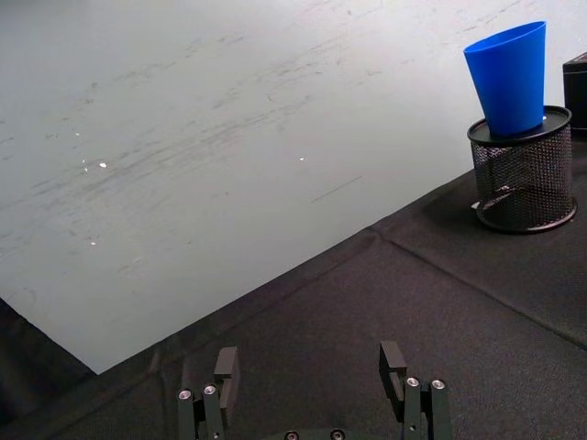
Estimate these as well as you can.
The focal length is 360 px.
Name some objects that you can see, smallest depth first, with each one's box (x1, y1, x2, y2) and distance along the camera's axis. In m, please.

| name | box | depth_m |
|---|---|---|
| blue plastic cup | [464, 21, 546, 137] | 0.296 |
| black mesh pen holder | [468, 106, 577, 234] | 0.332 |

